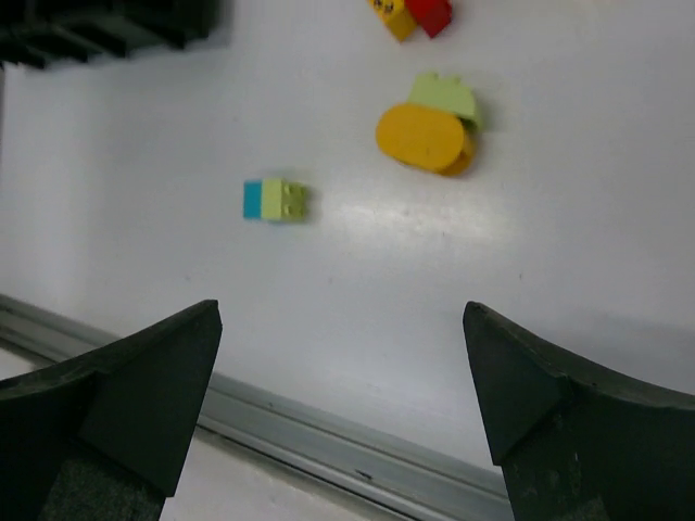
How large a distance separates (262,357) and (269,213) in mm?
132

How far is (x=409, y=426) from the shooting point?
31.6 cm

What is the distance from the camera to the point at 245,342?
0.39 m

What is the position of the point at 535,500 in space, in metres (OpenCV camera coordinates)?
(0.038, 0.052, 0.089)

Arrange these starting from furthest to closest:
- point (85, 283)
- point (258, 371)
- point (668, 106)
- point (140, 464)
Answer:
point (85, 283) > point (258, 371) > point (668, 106) > point (140, 464)

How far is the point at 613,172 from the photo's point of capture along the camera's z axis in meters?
0.26

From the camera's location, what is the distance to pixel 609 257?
0.848 feet

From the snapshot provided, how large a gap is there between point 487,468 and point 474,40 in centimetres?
29.7

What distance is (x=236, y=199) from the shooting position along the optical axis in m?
0.39

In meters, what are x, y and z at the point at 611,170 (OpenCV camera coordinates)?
(0.156, -0.053, 0.258)

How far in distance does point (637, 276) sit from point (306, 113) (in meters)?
0.27

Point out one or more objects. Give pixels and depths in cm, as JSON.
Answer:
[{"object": "teal-and-lime brick", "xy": [274, 200], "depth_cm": 33.6}, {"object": "metal rail", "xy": [327, 440], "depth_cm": 35.1}, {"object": "yellow rounded brick", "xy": [422, 140], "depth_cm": 28.0}]

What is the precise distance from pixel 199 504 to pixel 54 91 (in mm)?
515

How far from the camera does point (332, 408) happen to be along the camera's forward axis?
34.7 cm

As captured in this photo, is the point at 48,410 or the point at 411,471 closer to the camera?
the point at 48,410

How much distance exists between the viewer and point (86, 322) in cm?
49.9

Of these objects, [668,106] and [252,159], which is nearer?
[668,106]

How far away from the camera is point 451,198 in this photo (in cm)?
30.3
